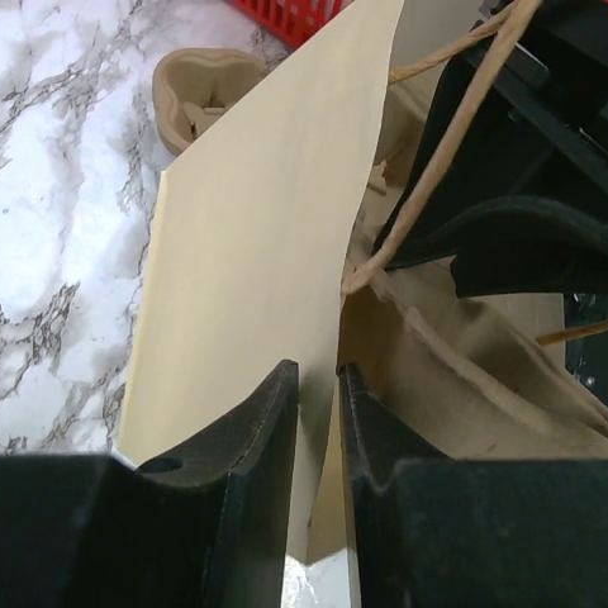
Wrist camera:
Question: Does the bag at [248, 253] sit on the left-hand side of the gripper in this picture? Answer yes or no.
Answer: Yes

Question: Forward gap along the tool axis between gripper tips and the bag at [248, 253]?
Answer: 0.06 meters

